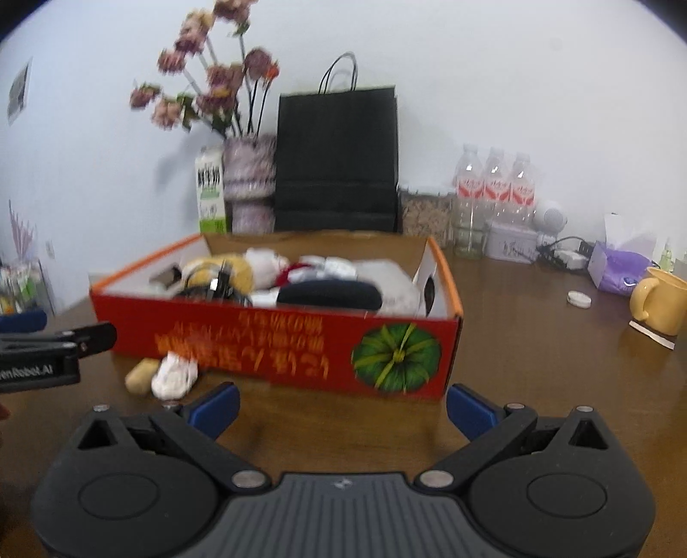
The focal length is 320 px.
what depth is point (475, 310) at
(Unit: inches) 14.4 in
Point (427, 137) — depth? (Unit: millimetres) 624 mm
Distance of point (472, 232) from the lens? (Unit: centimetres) 57.5 cm
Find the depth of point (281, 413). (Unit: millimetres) 216 mm
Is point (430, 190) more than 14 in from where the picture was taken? Yes
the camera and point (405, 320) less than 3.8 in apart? No
